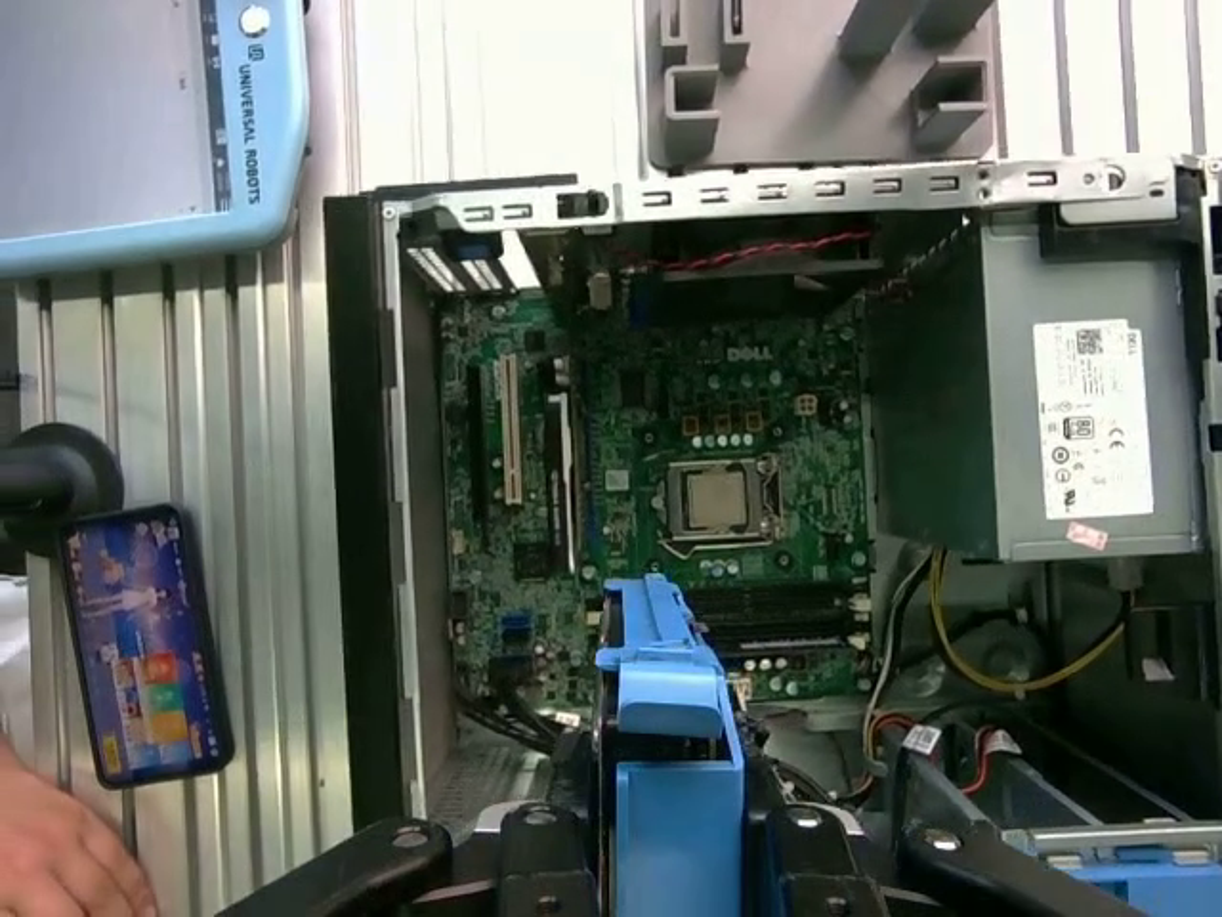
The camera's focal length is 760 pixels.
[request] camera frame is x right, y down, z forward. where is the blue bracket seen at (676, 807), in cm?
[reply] (1.1, 5.6, 12.4)
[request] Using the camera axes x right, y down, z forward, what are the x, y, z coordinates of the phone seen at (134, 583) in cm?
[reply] (-28.8, 7.0, 45.2)
